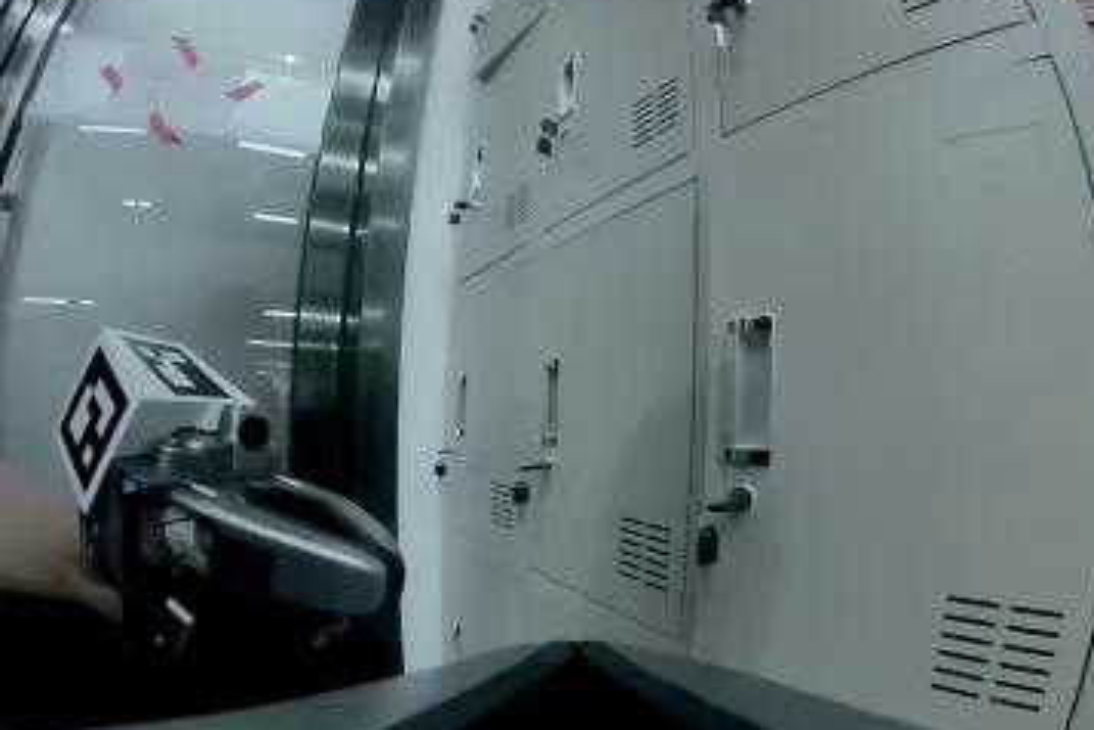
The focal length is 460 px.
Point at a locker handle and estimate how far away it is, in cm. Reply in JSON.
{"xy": [749, 375], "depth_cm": 34.6}
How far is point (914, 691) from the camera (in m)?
0.241
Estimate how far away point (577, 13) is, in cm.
56.3
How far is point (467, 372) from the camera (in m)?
0.783
